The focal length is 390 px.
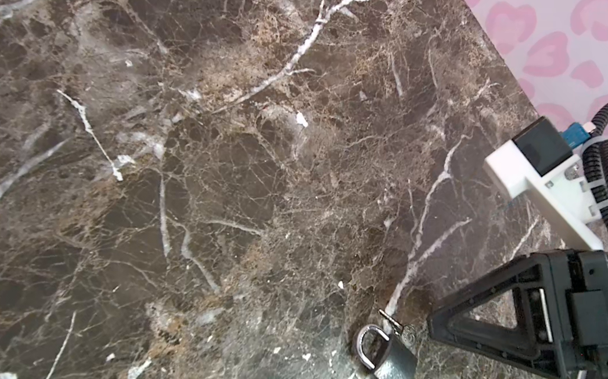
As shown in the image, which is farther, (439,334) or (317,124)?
(317,124)

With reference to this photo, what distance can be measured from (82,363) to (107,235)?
6.1 centimetres

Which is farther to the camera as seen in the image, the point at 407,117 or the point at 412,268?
the point at 407,117

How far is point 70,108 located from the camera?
0.238 meters

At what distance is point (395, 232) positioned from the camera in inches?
12.14

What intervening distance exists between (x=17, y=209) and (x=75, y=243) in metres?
0.029

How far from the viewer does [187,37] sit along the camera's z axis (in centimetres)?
28.4

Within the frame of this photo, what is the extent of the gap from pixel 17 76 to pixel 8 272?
0.097 meters

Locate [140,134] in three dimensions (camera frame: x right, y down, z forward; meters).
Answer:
(-0.094, -0.029, 0.250)

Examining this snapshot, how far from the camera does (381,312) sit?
0.281m

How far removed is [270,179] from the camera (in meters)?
0.277

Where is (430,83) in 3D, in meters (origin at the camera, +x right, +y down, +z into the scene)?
(0.127, -0.098, 0.385)

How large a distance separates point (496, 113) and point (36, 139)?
1.348 feet

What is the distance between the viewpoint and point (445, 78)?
0.399m

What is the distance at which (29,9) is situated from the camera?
24.8 centimetres

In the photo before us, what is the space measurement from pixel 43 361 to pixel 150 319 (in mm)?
47

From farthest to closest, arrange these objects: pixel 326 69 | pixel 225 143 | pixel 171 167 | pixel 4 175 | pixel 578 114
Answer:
pixel 578 114 → pixel 326 69 → pixel 225 143 → pixel 171 167 → pixel 4 175

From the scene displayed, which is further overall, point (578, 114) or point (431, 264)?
point (578, 114)

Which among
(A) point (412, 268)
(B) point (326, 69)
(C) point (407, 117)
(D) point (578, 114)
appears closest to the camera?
(A) point (412, 268)

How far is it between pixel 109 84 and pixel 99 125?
2.6 cm

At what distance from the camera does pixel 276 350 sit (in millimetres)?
241

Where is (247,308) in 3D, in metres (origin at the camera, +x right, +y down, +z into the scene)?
(-0.033, 0.070, 0.242)

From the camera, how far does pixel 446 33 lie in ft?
1.390
